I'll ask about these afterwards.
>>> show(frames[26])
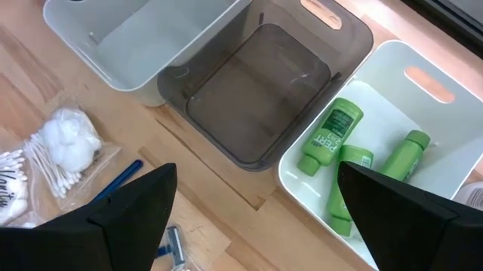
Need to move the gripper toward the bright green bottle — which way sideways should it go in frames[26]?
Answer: right
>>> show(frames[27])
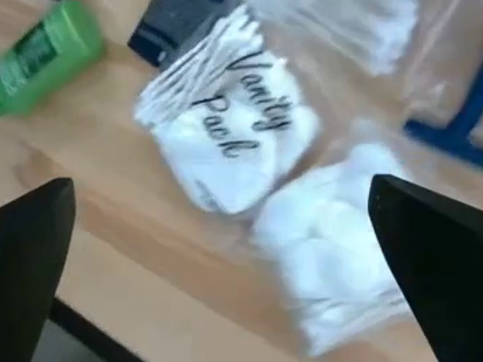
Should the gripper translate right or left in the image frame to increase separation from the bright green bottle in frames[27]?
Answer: right
